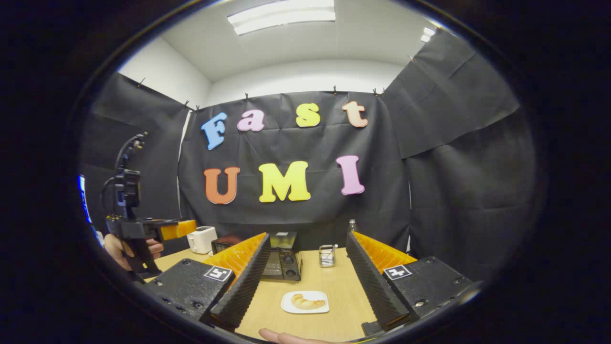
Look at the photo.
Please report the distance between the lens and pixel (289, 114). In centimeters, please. 119.9
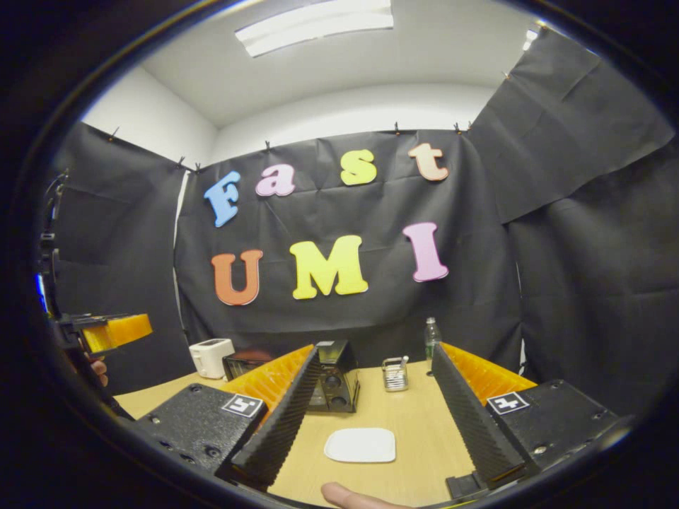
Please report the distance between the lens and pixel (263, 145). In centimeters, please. 143.8
